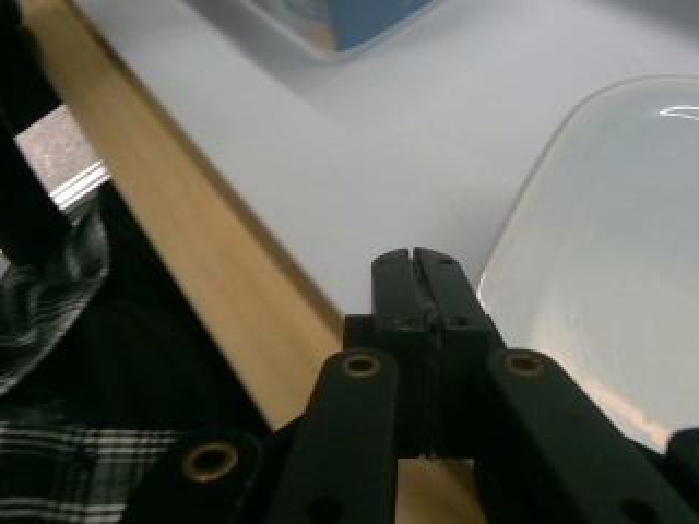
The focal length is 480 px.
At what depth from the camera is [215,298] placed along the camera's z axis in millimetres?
222

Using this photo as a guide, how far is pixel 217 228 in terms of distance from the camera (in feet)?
0.788

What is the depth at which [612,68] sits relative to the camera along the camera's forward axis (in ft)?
0.702

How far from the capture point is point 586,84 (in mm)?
213

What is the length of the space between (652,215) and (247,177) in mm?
174

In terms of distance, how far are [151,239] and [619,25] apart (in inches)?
10.17

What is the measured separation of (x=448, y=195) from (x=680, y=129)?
9.9 cm

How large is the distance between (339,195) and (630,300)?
0.122 meters

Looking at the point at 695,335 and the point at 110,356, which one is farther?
the point at 110,356

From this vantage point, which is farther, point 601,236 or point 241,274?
point 241,274

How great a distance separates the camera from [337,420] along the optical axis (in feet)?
0.198

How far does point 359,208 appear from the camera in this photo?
207mm

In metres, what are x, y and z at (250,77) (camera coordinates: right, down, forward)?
(-0.055, -0.103, 0.267)

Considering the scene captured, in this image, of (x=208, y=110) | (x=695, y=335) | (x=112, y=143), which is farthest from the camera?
(x=112, y=143)

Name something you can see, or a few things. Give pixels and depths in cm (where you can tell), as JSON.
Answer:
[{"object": "small white container", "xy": [673, 284], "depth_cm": 16.0}, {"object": "plaid sleeve", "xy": [7, 437]}]

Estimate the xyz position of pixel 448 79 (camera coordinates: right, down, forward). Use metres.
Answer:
(0.049, -0.090, 0.233)

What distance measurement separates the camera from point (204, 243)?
23.8 cm

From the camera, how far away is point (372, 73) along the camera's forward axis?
0.810 ft
